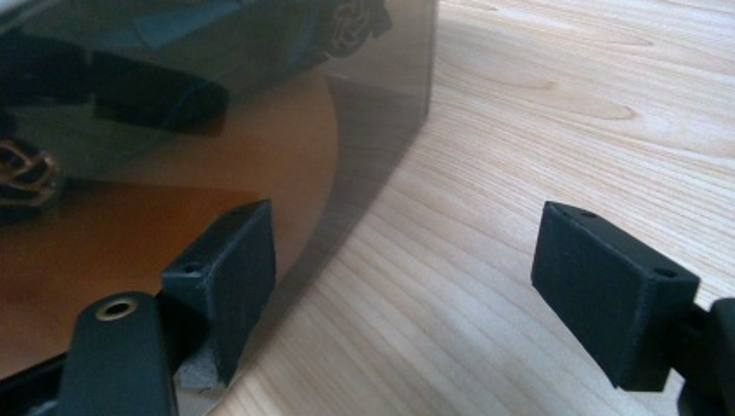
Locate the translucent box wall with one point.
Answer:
(373, 96)

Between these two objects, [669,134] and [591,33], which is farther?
[591,33]

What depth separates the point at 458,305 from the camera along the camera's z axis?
0.137 metres

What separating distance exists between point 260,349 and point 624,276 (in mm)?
118

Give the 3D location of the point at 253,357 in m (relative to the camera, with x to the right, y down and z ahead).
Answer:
(-0.041, 0.055, 0.138)

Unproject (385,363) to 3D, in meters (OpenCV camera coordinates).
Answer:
(0.006, 0.053, 0.129)

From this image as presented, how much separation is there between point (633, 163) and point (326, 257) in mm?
139

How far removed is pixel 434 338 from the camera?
0.431 feet

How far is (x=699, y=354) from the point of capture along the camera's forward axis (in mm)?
61

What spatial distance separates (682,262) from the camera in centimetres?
13.3

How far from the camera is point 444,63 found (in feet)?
0.757

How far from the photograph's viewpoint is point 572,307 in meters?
0.086

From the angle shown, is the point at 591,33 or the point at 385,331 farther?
the point at 591,33

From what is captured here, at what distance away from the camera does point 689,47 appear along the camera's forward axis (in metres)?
0.204

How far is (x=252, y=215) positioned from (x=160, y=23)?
1.95 inches

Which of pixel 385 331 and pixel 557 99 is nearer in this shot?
pixel 385 331

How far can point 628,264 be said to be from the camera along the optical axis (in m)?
0.069

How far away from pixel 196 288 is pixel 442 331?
93 millimetres
